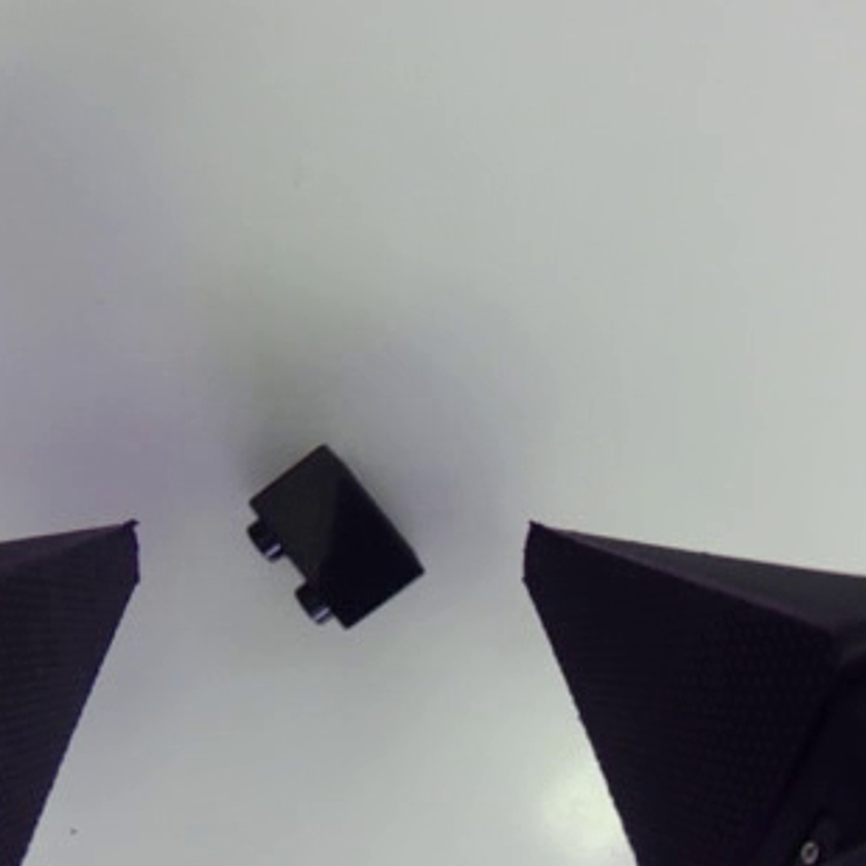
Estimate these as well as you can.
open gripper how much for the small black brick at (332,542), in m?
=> 0.020 m
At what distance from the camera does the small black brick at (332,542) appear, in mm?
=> 117 mm
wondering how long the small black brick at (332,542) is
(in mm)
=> 31 mm
